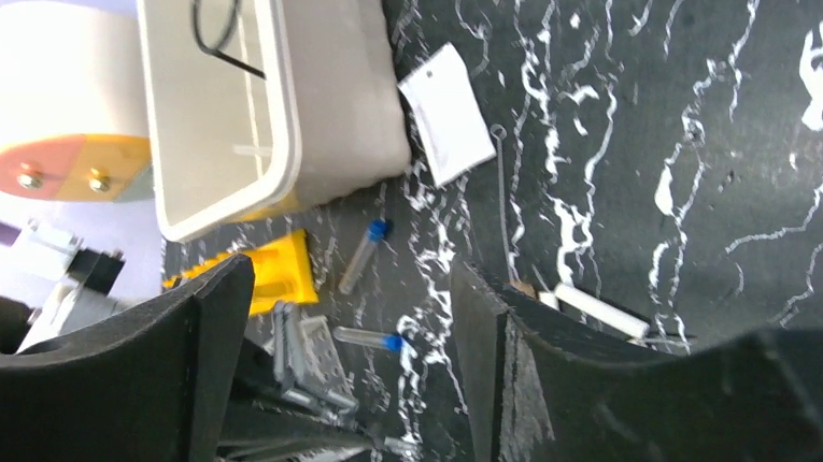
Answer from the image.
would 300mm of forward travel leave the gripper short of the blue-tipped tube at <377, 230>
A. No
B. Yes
A
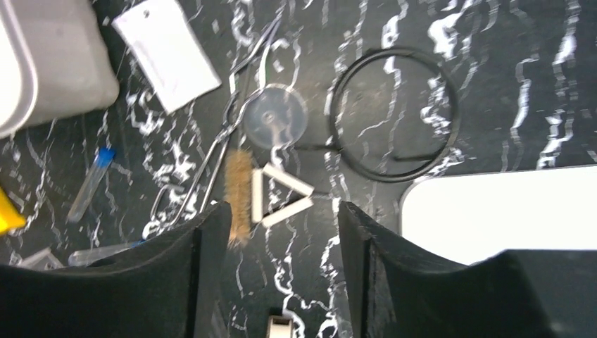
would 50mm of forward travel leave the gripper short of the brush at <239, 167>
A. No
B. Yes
B
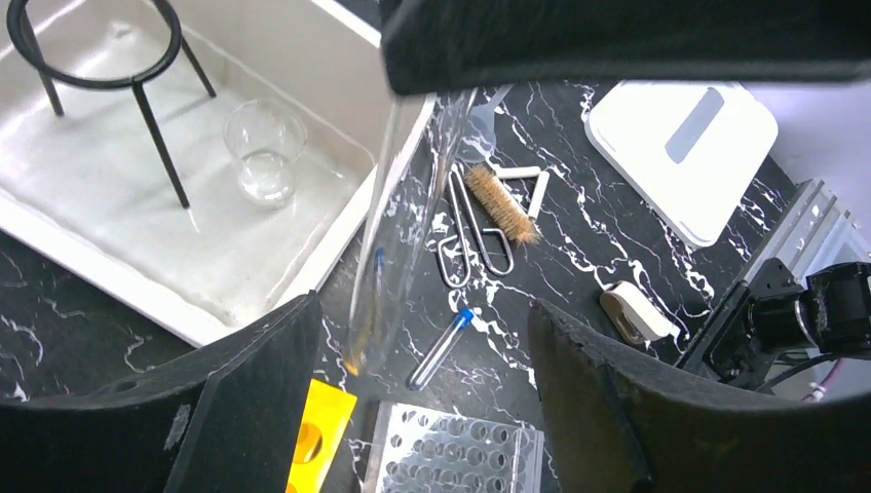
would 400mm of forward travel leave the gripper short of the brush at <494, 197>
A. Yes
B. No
B
